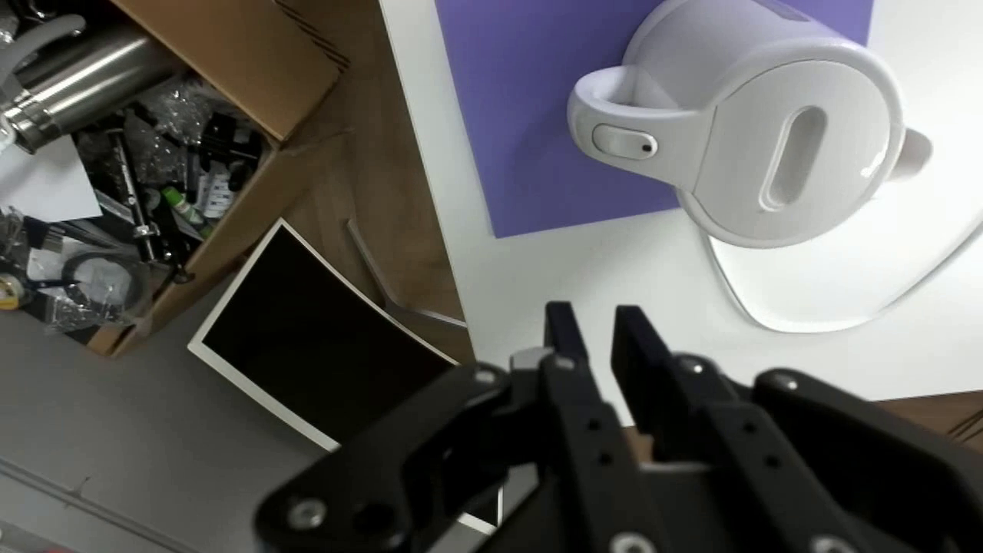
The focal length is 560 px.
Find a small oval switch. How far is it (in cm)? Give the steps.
Pixel: (623, 142)
Edge pixels: (592, 136), (657, 149)
Size in pixels = √((657 − 592)² + (149 − 136)²) = 66 px
Real size ≈ 3.8 cm
Depth = focal length × real size ÷ size in pixels = 560 × 3.8 ÷ 66 = 32.2 cm
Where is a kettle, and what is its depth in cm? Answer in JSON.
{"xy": [738, 166], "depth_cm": 31.5}
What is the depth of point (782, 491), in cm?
8.0
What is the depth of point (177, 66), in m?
0.77
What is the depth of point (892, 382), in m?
0.65
